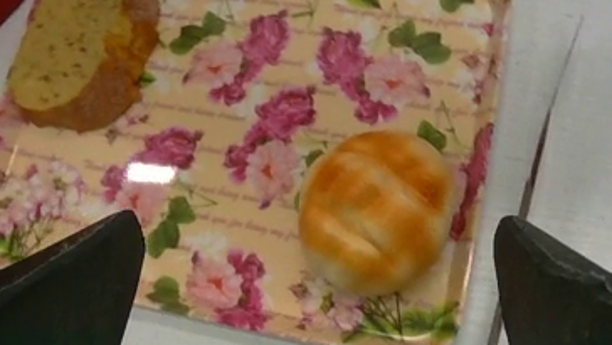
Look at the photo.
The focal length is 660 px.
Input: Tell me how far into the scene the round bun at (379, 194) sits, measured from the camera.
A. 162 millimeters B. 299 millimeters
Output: B. 299 millimeters
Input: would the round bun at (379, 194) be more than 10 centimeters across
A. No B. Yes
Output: A. No
